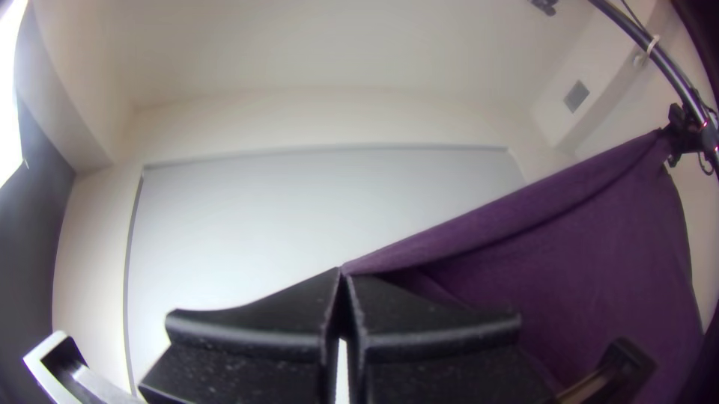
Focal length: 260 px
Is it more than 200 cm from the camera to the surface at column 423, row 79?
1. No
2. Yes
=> 1. No
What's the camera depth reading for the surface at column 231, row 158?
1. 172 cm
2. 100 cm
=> 2. 100 cm
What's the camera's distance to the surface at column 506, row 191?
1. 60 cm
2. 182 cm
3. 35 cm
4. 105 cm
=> 4. 105 cm
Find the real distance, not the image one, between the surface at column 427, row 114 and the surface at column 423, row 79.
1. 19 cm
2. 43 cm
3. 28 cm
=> 1. 19 cm
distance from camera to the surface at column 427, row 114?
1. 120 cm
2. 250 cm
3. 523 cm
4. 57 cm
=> 1. 120 cm
